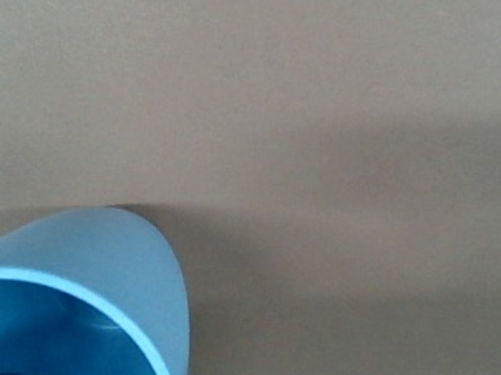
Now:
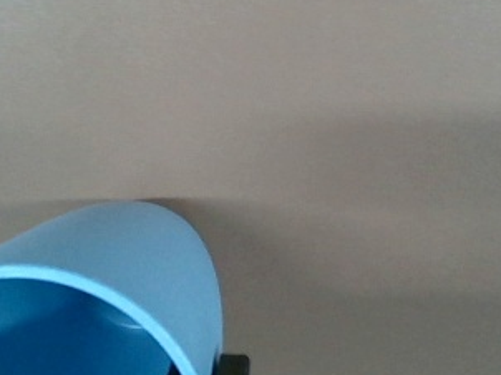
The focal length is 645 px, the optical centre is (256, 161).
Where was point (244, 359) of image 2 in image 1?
on the gripper
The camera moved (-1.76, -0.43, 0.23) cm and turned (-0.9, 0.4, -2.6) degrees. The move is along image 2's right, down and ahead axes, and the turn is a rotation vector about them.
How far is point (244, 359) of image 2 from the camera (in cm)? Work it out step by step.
In image 1: it moves with the camera, so can't triangulate
Estimated depth ≈ 15.6 cm
